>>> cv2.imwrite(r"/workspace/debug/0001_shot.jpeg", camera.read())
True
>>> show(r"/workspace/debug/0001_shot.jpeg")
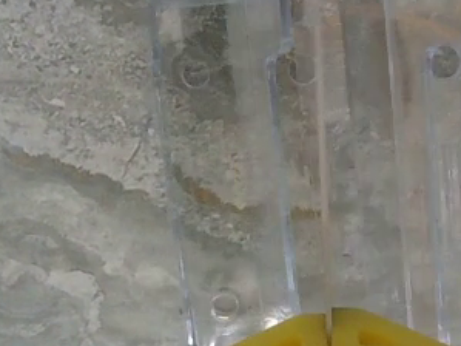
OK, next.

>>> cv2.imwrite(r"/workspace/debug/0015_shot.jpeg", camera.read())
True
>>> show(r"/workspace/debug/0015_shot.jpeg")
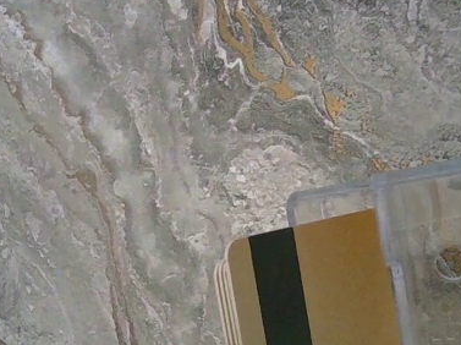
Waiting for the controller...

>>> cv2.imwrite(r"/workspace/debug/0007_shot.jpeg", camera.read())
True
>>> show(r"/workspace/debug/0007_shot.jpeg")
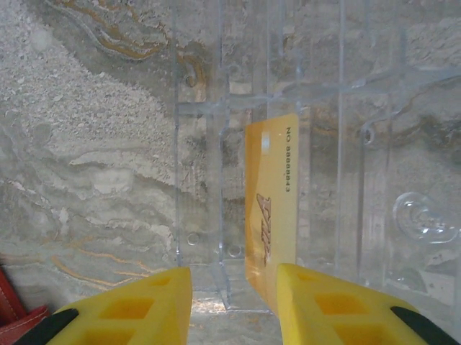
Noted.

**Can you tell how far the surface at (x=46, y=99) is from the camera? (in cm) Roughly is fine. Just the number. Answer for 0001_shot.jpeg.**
16

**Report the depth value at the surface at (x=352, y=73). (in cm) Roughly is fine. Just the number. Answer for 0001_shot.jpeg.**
15

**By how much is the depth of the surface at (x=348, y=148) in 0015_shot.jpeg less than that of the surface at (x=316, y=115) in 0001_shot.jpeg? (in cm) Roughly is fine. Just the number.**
3

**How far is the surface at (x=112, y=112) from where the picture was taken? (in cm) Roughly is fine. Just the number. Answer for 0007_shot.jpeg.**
17

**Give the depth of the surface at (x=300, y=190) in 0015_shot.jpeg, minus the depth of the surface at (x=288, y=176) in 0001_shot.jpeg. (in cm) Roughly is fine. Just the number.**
-3

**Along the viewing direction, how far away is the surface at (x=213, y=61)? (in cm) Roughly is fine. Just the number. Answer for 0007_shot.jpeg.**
17

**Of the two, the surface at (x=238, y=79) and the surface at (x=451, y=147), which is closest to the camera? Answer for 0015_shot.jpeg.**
surface at (x=451, y=147)

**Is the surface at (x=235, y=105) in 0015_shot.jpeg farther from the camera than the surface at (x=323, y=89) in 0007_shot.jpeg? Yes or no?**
No

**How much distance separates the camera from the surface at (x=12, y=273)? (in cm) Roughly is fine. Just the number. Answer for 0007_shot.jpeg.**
17

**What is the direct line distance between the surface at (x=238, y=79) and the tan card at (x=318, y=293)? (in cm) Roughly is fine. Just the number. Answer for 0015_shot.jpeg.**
7

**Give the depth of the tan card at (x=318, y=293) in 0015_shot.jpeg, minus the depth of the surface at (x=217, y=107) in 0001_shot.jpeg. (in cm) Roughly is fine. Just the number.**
-7

